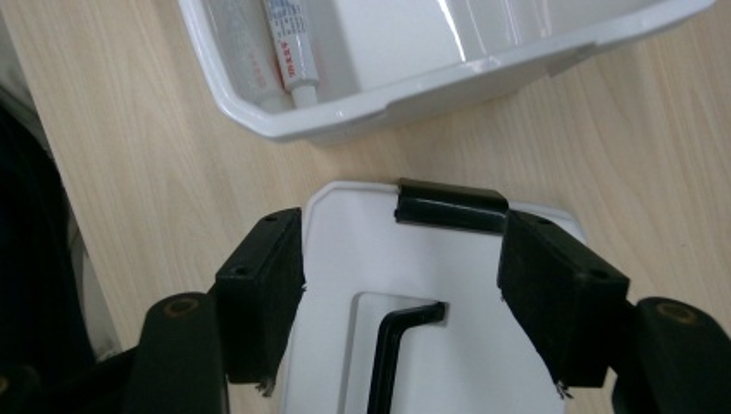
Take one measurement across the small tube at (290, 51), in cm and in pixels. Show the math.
True span: about 2.0 cm
Opposite edges: (278, 54), (310, 48)
Span in the image = sqrt((310 - 278)^2 + (54 - 48)^2) = 33 px
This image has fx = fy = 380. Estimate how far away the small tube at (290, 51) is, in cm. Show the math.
Depth = focal length * true span / span in the image = 380 * 2.0 / 33 = 23.0 cm
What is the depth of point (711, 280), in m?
0.259
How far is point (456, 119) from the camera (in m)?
0.250
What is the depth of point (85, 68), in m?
0.244
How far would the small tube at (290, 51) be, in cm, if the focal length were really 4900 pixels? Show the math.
Depth = focal length * true span / span in the image = 4900 * 2.0 / 33 = 297.0 cm
